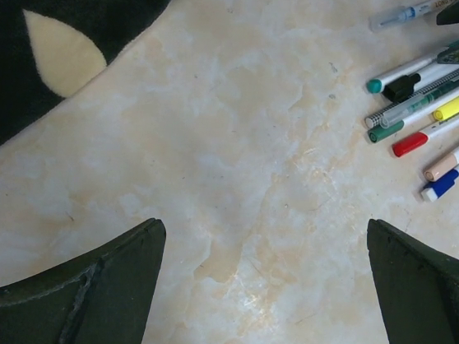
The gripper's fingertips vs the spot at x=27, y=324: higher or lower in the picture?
Higher
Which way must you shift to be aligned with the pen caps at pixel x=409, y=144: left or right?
Right
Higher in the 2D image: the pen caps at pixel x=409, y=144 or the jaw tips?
The pen caps at pixel x=409, y=144
